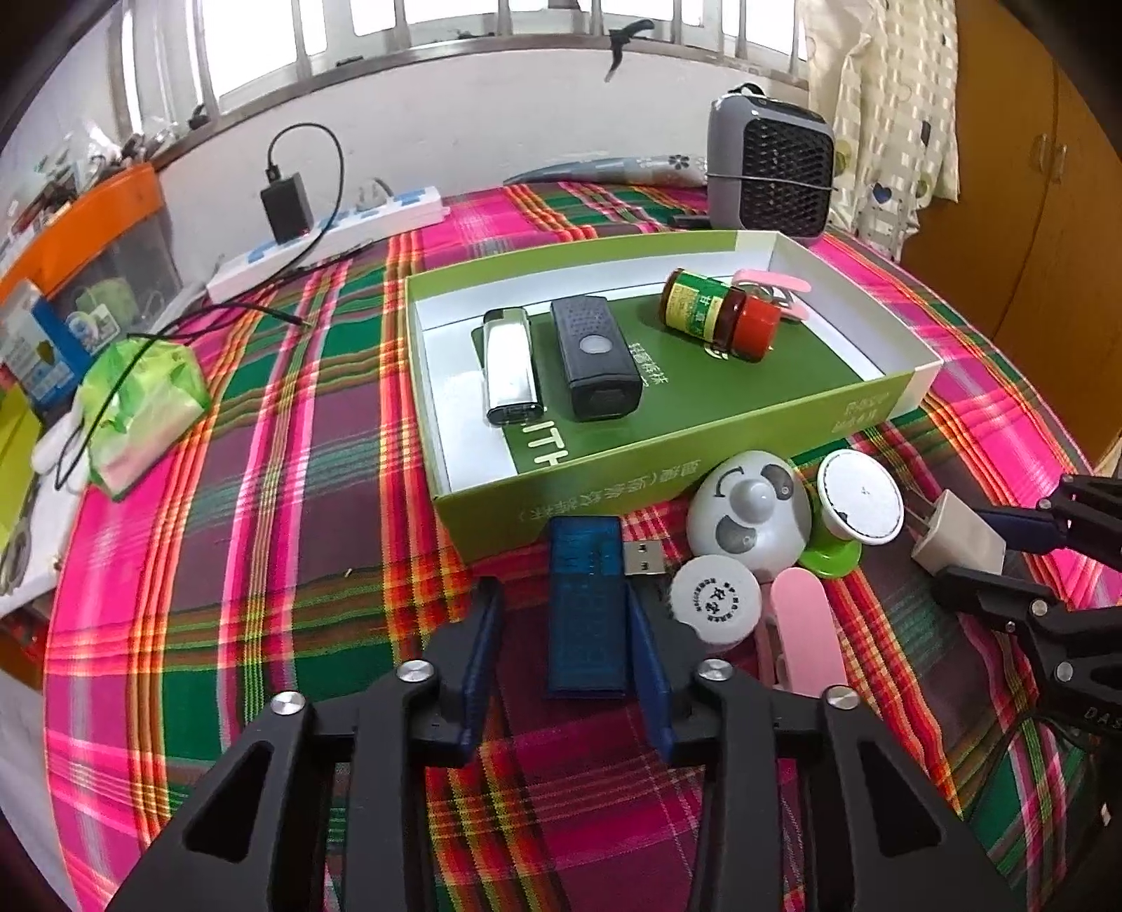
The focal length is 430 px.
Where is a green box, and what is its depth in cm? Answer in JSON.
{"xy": [850, 372], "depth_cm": 18.9}
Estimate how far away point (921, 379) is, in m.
0.147
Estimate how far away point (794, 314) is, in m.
0.208
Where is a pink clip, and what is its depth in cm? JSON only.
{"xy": [796, 641], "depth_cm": 9.3}
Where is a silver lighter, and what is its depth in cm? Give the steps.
Pixel: (508, 349)
Edge pixels: (484, 368), (533, 364)
Size in pixels = sqrt((533 - 484)**2 + (368 - 364)**2) = 49 px
True size ~ 2.1 cm
Depth = focal length * true size / size in pixels = 430 * 2.1 / 49 = 18.4 cm
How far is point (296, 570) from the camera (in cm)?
13.4
